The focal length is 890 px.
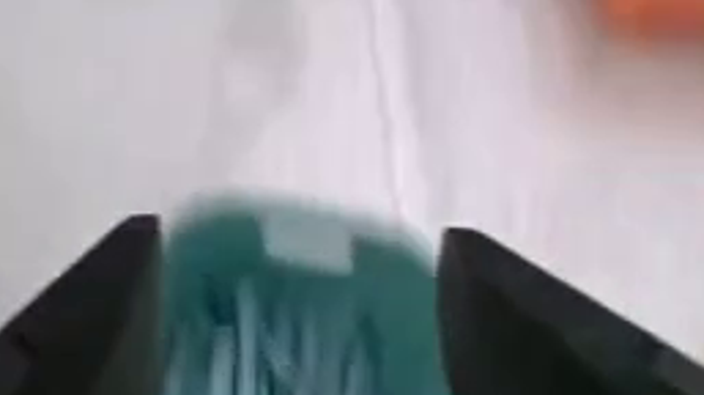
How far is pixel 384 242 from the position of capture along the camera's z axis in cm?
33.1

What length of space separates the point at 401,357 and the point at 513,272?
0.855ft

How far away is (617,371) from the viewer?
0.073 metres

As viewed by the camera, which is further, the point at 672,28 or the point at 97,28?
the point at 672,28

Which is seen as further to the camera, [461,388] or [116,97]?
[116,97]

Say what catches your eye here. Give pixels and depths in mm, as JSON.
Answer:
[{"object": "teal basket", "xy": [275, 374], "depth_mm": 339}]

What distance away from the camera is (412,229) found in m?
0.402

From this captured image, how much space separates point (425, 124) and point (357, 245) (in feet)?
0.373

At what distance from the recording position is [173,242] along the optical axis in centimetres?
32.6

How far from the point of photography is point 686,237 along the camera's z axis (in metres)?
0.428

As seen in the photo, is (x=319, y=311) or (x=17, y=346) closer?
(x=17, y=346)

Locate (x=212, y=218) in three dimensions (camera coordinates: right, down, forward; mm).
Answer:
(-53, 8, 328)

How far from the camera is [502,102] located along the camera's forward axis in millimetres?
448

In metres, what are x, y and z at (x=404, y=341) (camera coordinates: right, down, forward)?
(0.018, 0.054, 0.347)

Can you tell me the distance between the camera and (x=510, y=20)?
47.6cm

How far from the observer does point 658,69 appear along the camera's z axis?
1.566 ft

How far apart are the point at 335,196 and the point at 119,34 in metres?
0.135

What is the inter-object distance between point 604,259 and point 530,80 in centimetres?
9.9
